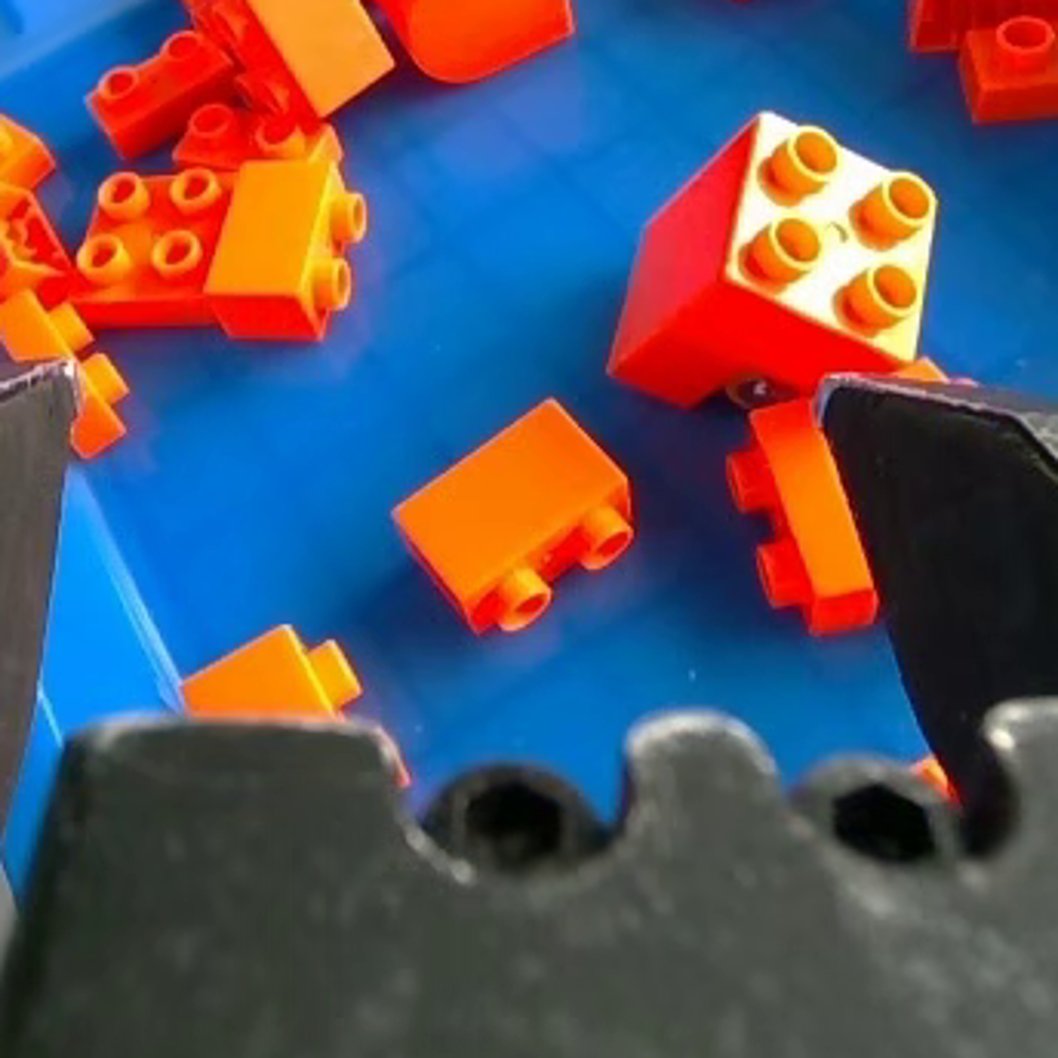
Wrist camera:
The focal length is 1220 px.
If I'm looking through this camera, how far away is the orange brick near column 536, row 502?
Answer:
17.0 centimetres.
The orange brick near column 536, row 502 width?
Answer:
2.1 centimetres.
